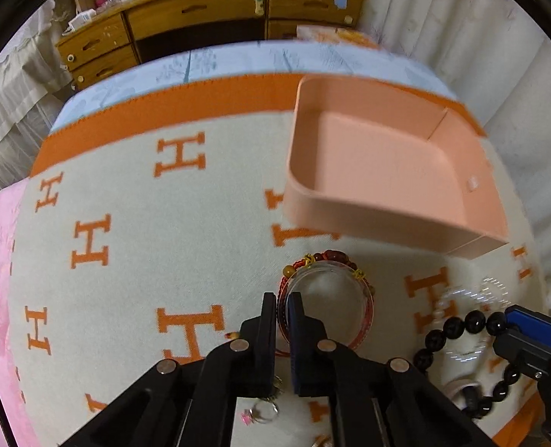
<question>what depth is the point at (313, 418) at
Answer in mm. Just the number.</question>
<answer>109</answer>
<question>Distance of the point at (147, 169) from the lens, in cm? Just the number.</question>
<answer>17.6</answer>
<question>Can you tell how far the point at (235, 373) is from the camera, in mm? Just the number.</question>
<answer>68</answer>
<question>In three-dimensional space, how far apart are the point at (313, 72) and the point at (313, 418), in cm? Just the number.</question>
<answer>33.9</answer>
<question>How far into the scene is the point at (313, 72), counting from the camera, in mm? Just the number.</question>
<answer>243</answer>
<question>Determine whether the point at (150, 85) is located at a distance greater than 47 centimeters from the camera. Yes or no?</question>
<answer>no</answer>
